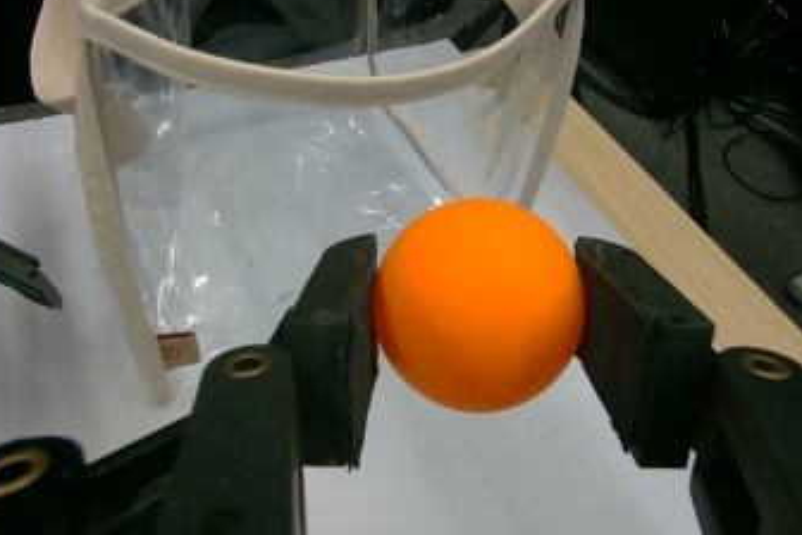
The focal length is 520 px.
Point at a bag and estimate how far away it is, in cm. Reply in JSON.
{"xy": [301, 99], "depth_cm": 14.9}
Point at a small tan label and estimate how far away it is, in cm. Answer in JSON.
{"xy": [180, 345], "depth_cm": 26.3}
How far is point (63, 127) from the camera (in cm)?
39.3
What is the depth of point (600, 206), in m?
0.461
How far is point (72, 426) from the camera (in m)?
0.277
